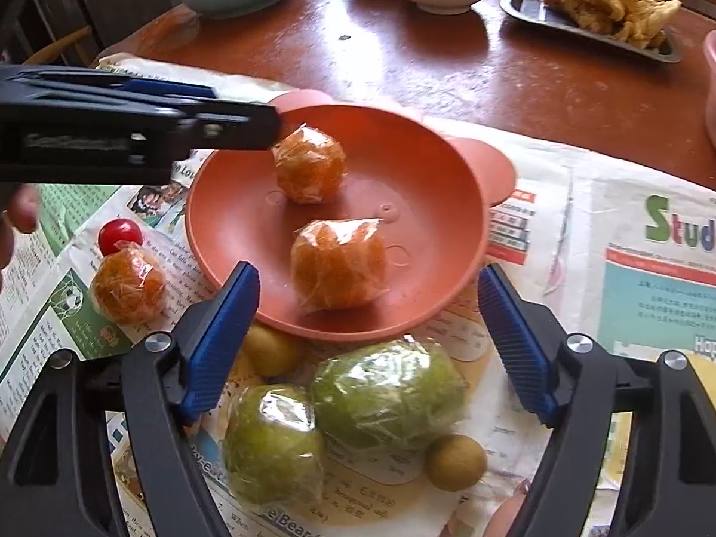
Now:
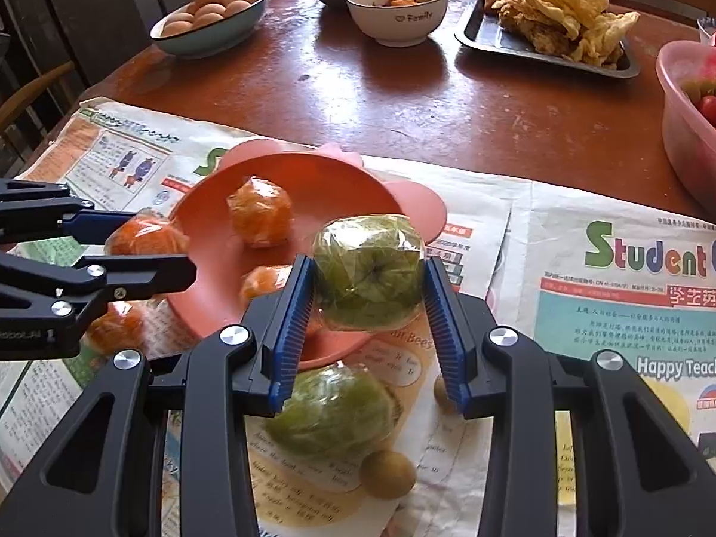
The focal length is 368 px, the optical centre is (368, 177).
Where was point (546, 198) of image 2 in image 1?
[605, 169]
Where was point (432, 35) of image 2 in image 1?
[475, 6]
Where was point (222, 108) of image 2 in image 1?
[256, 63]
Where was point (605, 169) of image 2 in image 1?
[655, 147]
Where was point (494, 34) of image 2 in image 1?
[538, 10]
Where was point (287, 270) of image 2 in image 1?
[351, 225]
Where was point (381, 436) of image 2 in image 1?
[454, 421]
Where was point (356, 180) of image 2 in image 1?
[417, 136]
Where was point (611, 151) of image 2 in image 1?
[659, 130]
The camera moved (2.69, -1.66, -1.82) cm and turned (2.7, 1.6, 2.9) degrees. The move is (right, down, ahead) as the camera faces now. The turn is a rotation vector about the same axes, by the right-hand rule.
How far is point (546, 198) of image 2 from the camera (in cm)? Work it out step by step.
In image 1: (605, 169)
Lens distortion: too large to triangulate
Depth ≈ 21.5 cm
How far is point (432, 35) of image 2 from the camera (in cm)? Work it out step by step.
In image 1: (475, 6)
Lens distortion: too large to triangulate
Depth ≈ 40.1 cm
